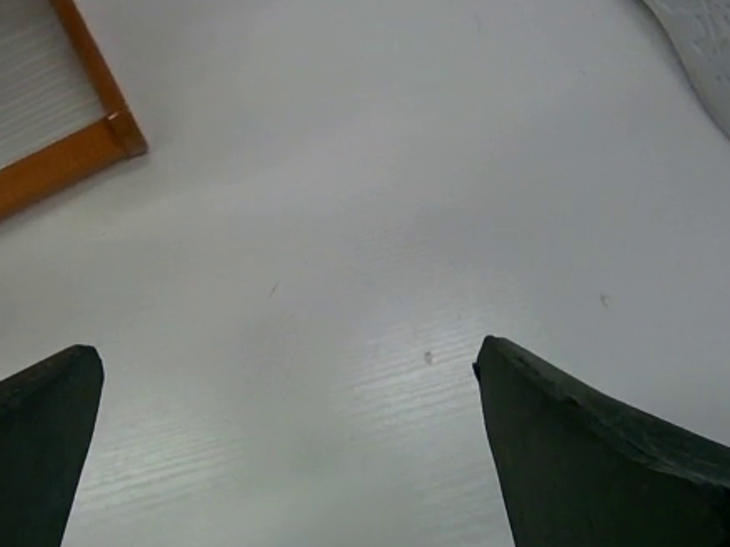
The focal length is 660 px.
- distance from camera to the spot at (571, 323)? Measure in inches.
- 12.8 in
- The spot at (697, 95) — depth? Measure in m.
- 0.362 m
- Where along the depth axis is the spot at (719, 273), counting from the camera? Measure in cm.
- 33.7 cm
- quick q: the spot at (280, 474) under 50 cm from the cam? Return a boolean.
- True
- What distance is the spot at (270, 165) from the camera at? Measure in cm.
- 34.4 cm
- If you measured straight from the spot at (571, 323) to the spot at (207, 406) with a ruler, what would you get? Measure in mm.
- 179 mm
